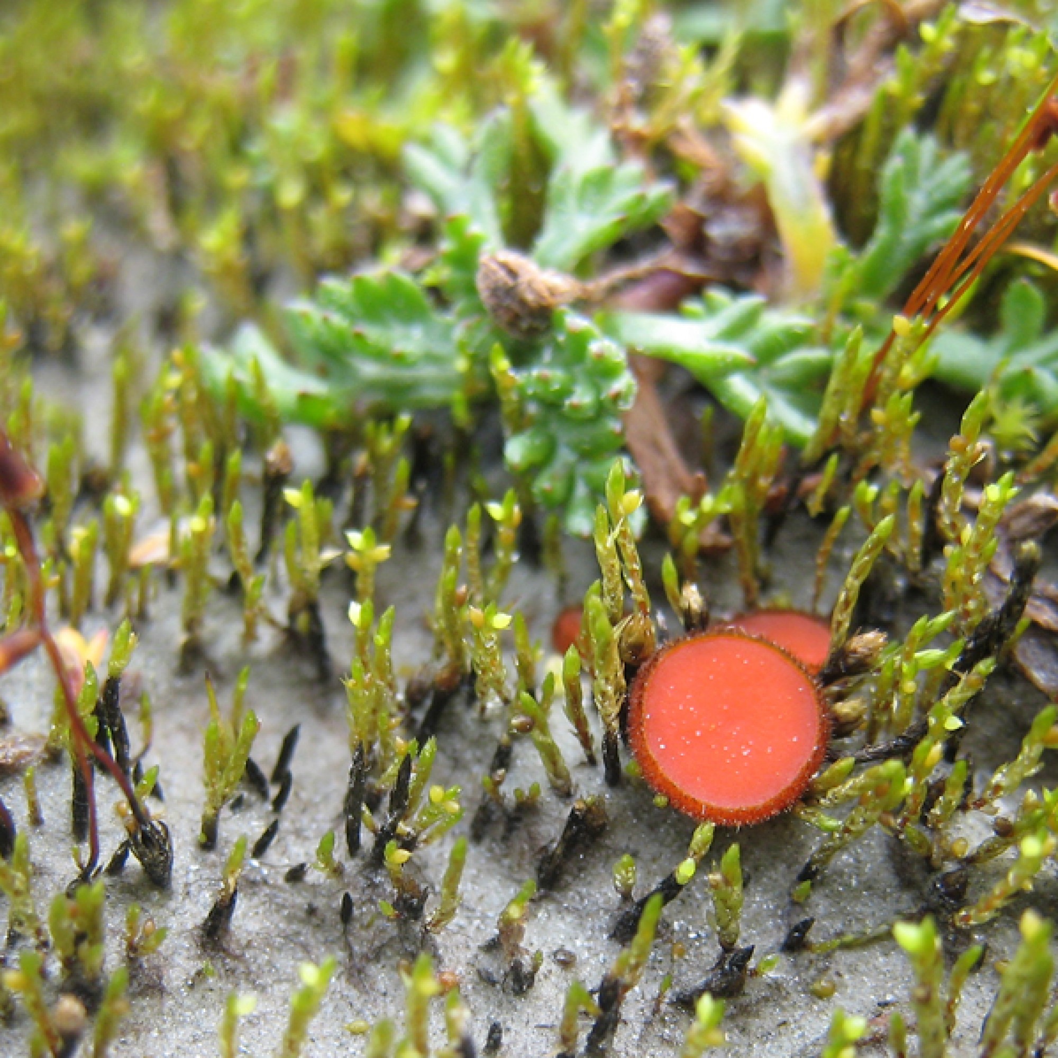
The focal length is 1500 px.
Q: I'd like the distance from the camera to the red-orange fungal disc located at 728,726.
A: roughly 49 mm
Q: Quick one: depth of the reddish plant stem located at 67,691?
A: roughly 46 mm
Q: Estimate how far from the lens the fern-like green leaf located at 570,418 is.
A: roughly 56 mm
Q: what is distance of the surface at 230,652 to the camera
A: roughly 57 mm
Q: how far is the red-orange fungal disc located at 728,726 from the fern-like green leaf located at 570,418 in real life
A: roughly 14 mm
